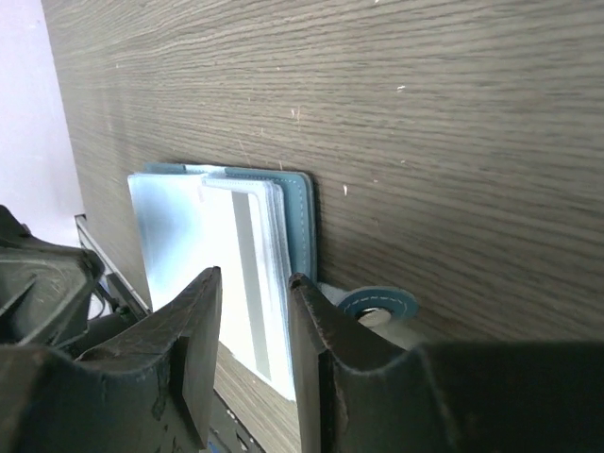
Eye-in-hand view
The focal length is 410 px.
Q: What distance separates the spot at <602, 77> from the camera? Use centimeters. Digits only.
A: 7.8
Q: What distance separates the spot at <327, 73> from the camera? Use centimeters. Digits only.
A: 12.8
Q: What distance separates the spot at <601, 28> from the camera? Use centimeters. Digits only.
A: 7.6
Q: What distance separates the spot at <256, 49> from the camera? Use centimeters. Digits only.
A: 15.3
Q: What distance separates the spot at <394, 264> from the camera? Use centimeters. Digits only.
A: 12.5
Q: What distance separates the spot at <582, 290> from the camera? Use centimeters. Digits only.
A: 8.8
